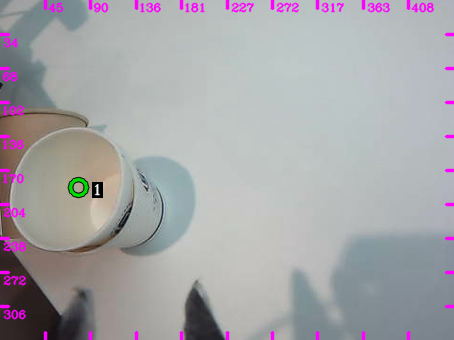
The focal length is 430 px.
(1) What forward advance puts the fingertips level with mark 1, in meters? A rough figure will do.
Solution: About 0.20 m
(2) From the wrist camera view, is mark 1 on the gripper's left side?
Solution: Yes
